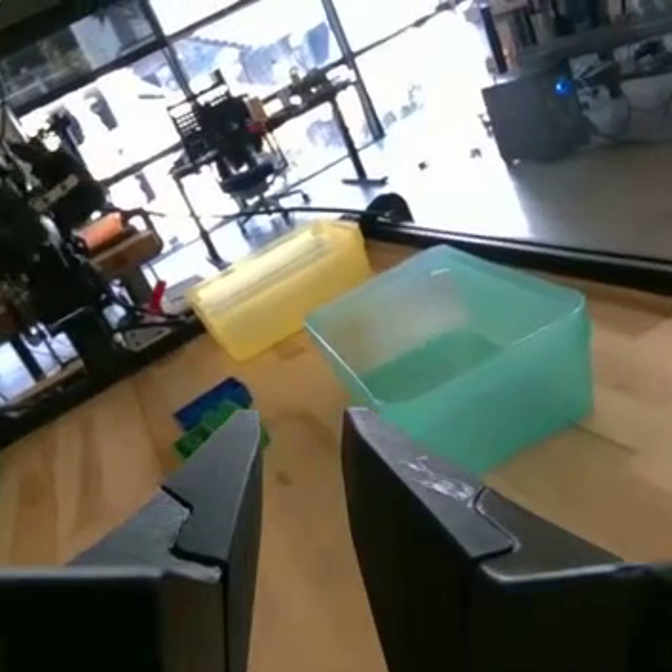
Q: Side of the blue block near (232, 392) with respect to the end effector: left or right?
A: left
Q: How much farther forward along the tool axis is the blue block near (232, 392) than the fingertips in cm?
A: 38.0
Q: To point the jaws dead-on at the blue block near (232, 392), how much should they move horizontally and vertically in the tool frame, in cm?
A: 3.2 to the left and 17.1 down
